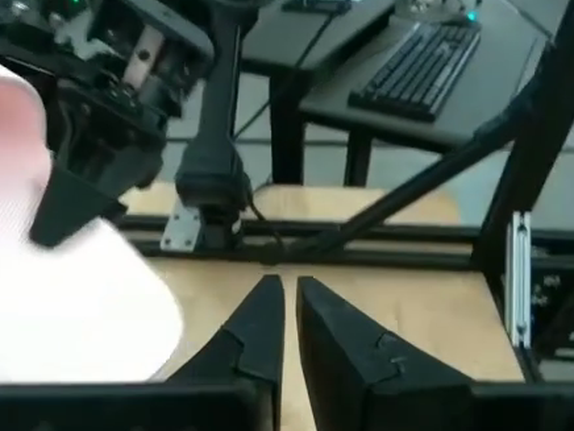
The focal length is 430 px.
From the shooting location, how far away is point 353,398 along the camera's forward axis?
6.5 cm

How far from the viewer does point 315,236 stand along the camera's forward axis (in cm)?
59.8

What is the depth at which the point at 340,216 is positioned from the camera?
0.666m

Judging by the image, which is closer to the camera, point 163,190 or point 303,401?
point 303,401

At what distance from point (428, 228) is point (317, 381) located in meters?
0.574

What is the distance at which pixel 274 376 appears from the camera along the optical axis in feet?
0.203

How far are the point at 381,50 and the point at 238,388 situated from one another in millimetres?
1033

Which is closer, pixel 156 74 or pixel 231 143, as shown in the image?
pixel 156 74

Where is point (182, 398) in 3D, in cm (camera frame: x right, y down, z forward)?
(-0.9, 1.5, 3.5)

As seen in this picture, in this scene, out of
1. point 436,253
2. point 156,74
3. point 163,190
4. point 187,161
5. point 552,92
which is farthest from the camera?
point 163,190

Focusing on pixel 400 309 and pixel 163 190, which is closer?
pixel 400 309

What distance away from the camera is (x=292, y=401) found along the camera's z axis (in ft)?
1.476

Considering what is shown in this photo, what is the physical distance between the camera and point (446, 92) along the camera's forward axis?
84.0 centimetres

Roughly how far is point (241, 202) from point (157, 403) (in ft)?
1.666

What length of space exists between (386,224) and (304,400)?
28.4 cm

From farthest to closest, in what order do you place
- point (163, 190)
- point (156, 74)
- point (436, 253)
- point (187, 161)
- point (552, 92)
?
point (163, 190) > point (436, 253) > point (187, 161) > point (552, 92) > point (156, 74)

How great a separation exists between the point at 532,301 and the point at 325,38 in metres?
0.621

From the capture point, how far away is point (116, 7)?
18.7 centimetres

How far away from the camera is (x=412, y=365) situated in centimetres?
6.4

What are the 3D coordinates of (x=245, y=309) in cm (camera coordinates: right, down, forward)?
(-0.8, 1.9, 8.4)

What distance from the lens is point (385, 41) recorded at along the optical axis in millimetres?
1005

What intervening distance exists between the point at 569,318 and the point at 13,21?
698 millimetres

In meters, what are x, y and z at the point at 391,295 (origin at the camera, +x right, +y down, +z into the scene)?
(0.134, 0.104, 0.562)
